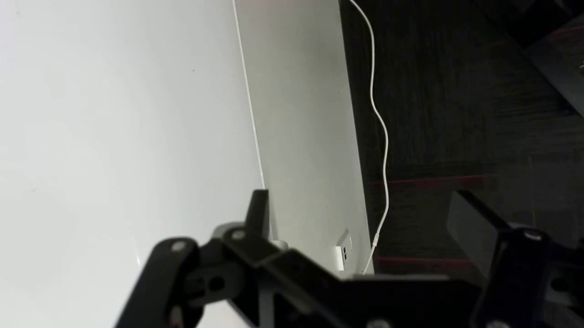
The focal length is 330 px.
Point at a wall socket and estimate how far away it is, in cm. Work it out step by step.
Position in the image: (343, 248)
Endpoints: (344, 232), (344, 270)
Apparent size = 270 - 232 = 38 px
Real size ≈ 11.1 cm
Distance = focal length · real size / apparent size = 330 · 11.1 / 38 = 96.4 cm
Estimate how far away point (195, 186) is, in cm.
39.9
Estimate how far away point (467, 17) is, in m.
1.185
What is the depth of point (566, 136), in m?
1.123
